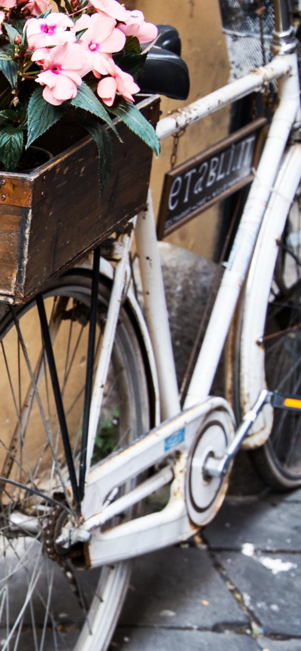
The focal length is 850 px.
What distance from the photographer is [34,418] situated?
2.48 m

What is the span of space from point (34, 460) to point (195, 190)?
0.94 metres

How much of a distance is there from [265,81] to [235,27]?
262 mm

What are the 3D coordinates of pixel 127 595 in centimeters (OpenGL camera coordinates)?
(-6, -72, -223)

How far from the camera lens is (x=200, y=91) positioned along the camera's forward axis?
2.79m

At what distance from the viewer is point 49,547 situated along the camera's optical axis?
5.34 feet

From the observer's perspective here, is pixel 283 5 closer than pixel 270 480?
Yes

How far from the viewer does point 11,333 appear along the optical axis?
7.48 ft

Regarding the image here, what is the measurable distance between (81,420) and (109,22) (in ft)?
4.70

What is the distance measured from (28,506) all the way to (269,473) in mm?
1096

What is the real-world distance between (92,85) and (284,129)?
1027mm

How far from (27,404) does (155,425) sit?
12.7 inches

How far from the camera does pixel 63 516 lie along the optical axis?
165 cm

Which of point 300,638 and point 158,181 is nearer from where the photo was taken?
point 300,638

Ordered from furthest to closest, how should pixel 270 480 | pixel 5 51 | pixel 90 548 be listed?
pixel 270 480 > pixel 90 548 > pixel 5 51

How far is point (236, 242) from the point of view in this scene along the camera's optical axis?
2.12 metres

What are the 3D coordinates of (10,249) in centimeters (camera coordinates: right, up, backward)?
(-19, 10, -116)

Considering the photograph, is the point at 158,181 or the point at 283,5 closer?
the point at 283,5

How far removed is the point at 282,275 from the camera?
8.46 ft

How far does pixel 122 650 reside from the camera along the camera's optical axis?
2.03 m

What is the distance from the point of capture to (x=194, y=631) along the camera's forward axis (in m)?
2.12

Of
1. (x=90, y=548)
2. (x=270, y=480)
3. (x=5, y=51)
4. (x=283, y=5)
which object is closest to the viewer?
(x=5, y=51)

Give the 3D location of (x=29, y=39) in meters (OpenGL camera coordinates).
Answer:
(-0.16, 0.37, -1.14)
